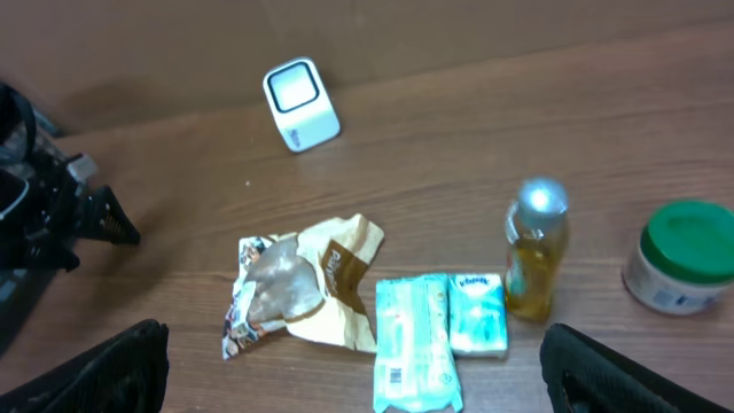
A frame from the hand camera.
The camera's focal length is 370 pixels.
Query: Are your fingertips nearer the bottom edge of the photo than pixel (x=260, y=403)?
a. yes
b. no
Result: b
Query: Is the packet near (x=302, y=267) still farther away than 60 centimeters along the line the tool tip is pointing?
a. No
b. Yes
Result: a
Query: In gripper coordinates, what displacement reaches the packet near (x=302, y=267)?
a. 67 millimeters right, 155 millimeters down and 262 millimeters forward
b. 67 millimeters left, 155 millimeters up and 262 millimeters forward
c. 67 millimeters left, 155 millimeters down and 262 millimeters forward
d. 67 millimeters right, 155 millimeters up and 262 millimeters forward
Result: c
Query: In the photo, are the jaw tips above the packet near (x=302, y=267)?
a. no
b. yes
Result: a
